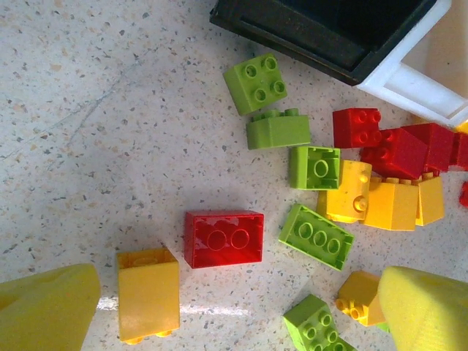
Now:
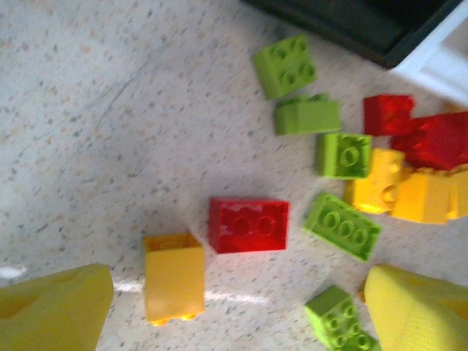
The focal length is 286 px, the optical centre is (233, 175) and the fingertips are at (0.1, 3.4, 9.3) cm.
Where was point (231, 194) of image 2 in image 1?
[206, 208]
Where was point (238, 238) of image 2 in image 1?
[213, 251]
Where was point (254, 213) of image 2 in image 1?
[230, 226]
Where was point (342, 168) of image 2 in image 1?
[314, 180]
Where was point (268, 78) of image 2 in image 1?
[240, 94]
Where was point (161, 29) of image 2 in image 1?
[133, 47]
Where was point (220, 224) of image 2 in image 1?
[195, 238]
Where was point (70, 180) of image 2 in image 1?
[40, 198]
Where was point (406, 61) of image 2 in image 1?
[370, 77]
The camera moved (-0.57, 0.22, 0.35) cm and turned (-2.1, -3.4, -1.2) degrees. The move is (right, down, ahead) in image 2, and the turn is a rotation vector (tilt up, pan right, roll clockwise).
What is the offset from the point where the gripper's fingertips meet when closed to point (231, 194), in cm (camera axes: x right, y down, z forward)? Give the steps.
Same point in image 1: (206, 208)
Lens distortion: small
Corrected for the turn = (206, 208) rotated by (2.1, 3.4, 1.2) degrees = (223, 197)
Shift in x = 223 - 231 = -8 px, too small to triangulate
Depth by eye ≈ 19.4 cm
Right of the camera = (x - centre x) · depth / focal length = (231 - 233) · 19.4 / 286 = -0.1 cm
Down from the camera = (y - centre y) · depth / focal length = (194 - 175) · 19.4 / 286 = 1.3 cm
From the fingertips = (right, down, depth) - fingertips = (-0.1, 1.3, 19.4) - (0.1, 3.4, 9.3) = (-0.2, -2.1, 10.1) cm
Is that point where the fingertips would close? no
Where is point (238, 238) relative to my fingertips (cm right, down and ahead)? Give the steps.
Same point in image 1: (213, 251)
Lens distortion: small
Corrected for the turn = (213, 251) rotated by (2.1, 3.4, 1.2) degrees = (229, 239)
Shift in x = 229 - 238 = -9 px, too small to triangulate
Depth by eye ≈ 17.8 cm
Right of the camera = (x - centre x) · depth / focal length = (238 - 233) · 17.8 / 286 = 0.3 cm
Down from the camera = (y - centre y) · depth / focal length = (238 - 175) · 17.8 / 286 = 3.9 cm
From the fingertips = (right, down, depth) - fingertips = (0.3, 3.9, 17.8) - (0.1, 3.4, 9.3) = (0.2, 0.5, 8.5) cm
Is that point where the fingertips would close? no
